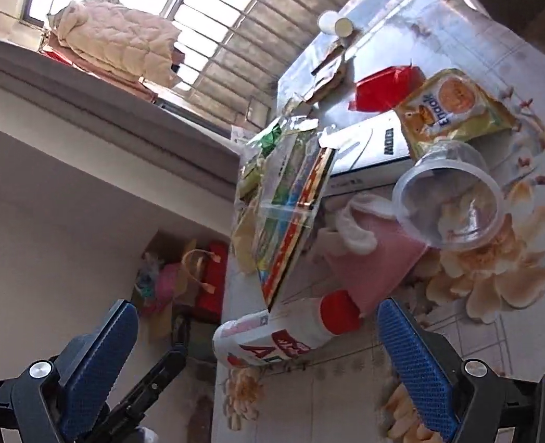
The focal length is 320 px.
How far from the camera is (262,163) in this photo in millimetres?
632

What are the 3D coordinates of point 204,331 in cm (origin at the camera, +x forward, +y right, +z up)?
(130.7, -29.1, -47.8)

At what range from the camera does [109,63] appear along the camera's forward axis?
1.46 metres

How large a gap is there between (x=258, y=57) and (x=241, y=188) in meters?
1.79

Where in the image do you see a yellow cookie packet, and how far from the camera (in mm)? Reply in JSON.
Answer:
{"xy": [453, 104], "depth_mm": 247}

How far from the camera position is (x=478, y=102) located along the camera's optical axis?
0.760 ft

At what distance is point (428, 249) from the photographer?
0.849ft

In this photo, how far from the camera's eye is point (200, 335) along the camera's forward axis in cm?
129.1

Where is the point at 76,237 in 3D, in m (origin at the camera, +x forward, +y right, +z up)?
(1.313, -0.933, -0.079)

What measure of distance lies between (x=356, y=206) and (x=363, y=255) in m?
0.05

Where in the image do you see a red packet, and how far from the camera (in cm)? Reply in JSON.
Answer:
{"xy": [386, 89], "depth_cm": 35.7}

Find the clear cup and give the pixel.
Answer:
(453,202)

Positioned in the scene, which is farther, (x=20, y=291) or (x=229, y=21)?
(x=229, y=21)

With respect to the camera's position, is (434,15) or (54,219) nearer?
(434,15)

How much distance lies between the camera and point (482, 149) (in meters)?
0.23

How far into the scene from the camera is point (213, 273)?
4.376ft

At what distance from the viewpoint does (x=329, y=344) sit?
1.041 feet

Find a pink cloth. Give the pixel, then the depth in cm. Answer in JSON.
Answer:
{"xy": [369, 261], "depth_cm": 27.5}

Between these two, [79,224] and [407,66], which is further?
[79,224]

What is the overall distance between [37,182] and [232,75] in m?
1.62

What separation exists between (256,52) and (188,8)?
58.7 centimetres
